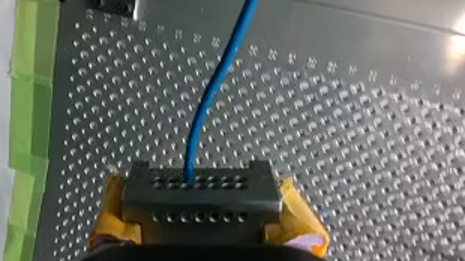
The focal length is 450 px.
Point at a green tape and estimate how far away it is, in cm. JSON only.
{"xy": [36, 9], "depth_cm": 49.5}
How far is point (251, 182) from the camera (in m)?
0.12
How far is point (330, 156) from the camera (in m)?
0.48
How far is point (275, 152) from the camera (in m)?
0.49
